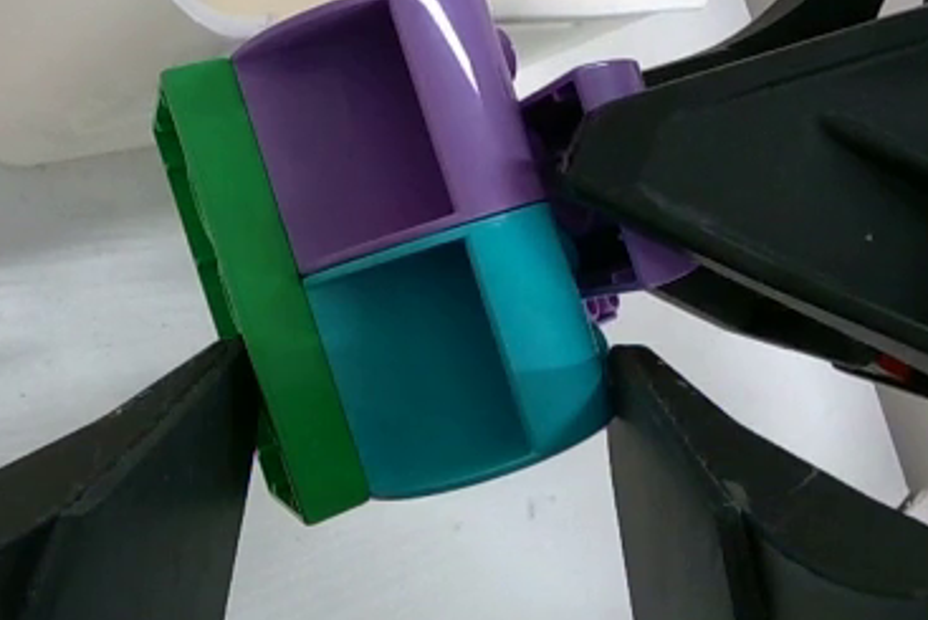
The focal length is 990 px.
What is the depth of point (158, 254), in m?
0.259
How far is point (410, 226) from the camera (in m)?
0.126
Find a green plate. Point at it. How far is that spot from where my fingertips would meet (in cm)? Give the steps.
Where the fingertips would meet: at (446, 365), depth ≈ 14.9 cm
Green plate: at (203, 122), depth ≈ 12.9 cm
Ahead = object depth - fingertip depth = 12.9 - 14.9 = -2.0 cm
Right of the fingertips ≈ -3.1 cm
Down from the fingertips ≈ -3.4 cm
Straight-line distance = sqrt(ahead^2 + right^2 + down^2) = sqrt((-2.0)^2 + (-3.1)^2 + (-3.4)^2) = 5.0 cm
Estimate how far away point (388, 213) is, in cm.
12.7
